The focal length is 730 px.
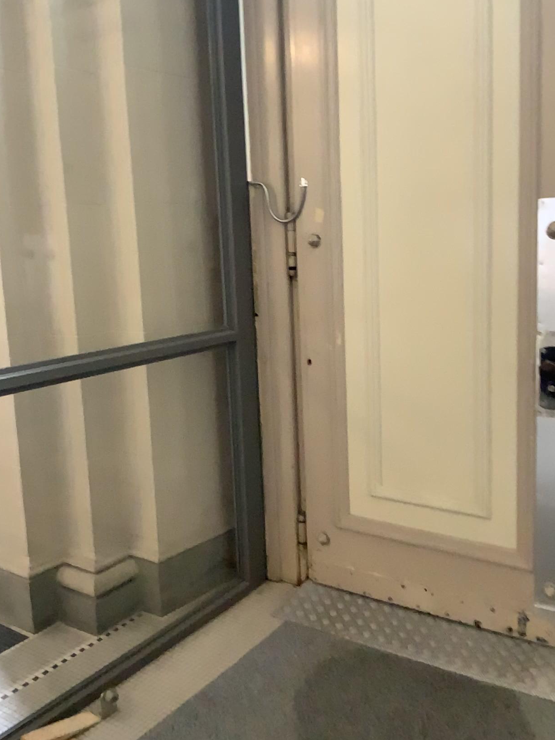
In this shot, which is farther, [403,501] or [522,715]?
[403,501]

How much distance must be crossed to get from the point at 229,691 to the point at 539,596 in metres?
1.14

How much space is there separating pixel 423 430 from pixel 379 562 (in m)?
0.61

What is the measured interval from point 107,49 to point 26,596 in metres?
2.20

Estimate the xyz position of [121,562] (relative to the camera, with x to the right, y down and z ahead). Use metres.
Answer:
(-0.65, 0.80, 3.07)

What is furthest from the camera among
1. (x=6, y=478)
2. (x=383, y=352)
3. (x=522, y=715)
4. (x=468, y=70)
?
(x=6, y=478)

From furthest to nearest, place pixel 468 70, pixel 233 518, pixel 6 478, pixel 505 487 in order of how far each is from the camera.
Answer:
1. pixel 233 518
2. pixel 6 478
3. pixel 505 487
4. pixel 468 70

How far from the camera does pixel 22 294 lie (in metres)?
2.91

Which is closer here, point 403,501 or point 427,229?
point 427,229

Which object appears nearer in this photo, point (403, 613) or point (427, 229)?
point (427, 229)

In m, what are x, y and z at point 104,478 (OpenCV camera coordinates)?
(-0.72, 0.45, 3.03)

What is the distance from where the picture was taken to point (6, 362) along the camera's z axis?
116 inches

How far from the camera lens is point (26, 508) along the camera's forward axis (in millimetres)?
2993

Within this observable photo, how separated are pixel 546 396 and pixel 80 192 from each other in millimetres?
1925

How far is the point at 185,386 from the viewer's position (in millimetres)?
3110

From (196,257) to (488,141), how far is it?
51.6 inches

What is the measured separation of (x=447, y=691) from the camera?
2.44 m

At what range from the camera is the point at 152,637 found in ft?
9.44

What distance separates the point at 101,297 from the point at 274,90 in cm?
110

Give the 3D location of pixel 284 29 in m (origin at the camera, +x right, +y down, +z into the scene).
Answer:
(0.03, -1.35, 2.85)

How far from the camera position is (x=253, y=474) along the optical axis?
3215 mm

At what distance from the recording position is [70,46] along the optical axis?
2799 millimetres

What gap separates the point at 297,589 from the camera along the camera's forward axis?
3179mm
